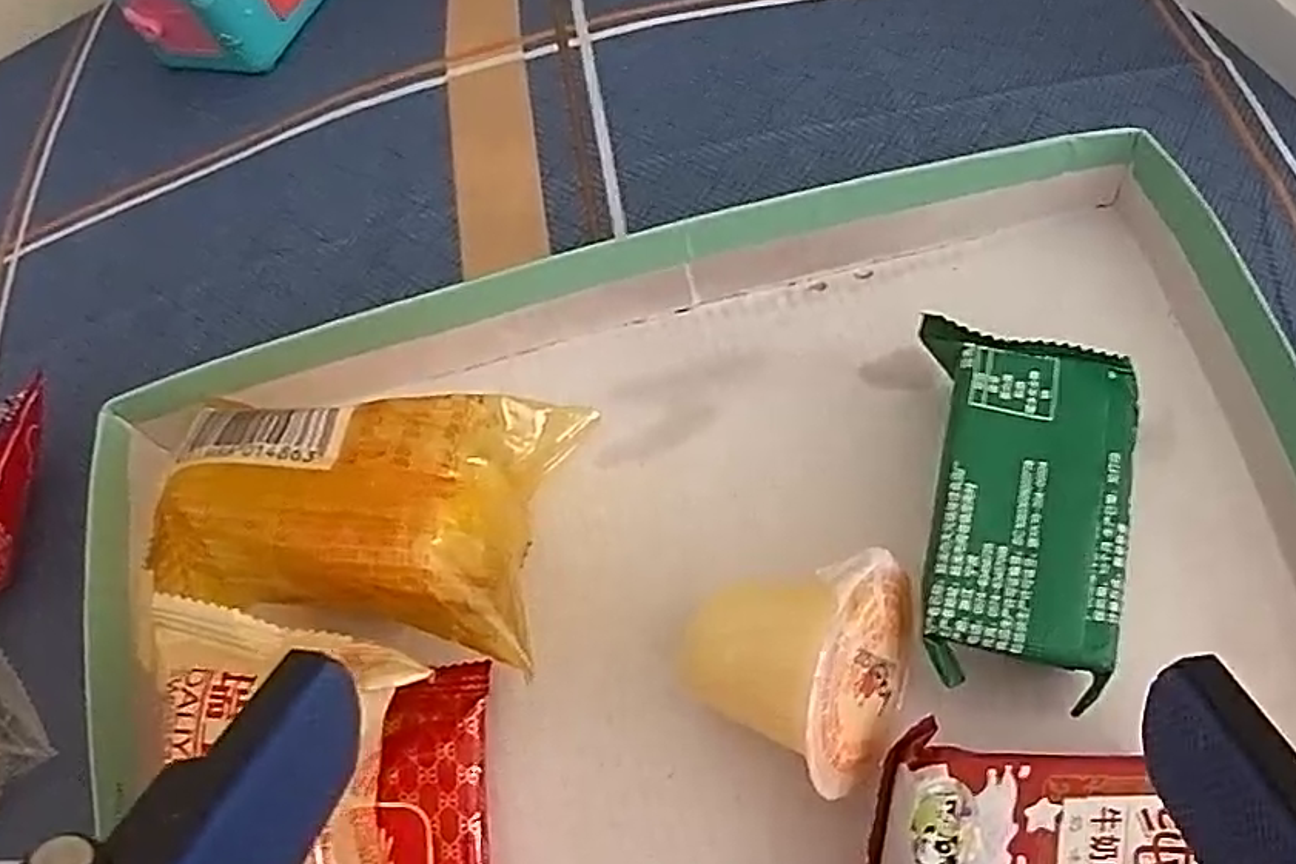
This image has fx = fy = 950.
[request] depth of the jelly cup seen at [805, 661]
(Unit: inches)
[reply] Looks like 6.3 in.
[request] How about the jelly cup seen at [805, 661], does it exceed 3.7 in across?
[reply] no
